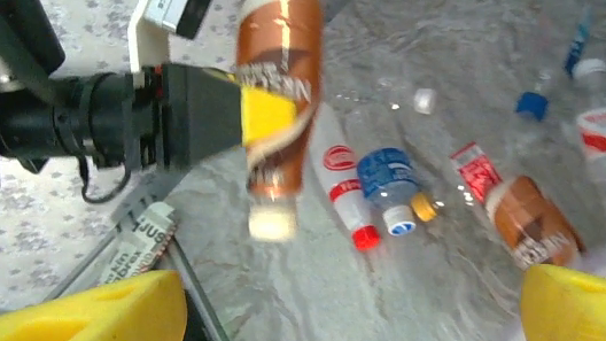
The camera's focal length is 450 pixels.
If the gripper is at the image centre, which way, right or left, must it move in the image to get away from the white cap at x=398, y=217?
left

Taking the white cap at x=398, y=217 as zero, is the gripper's sideways error toward the camera's right or left?
left

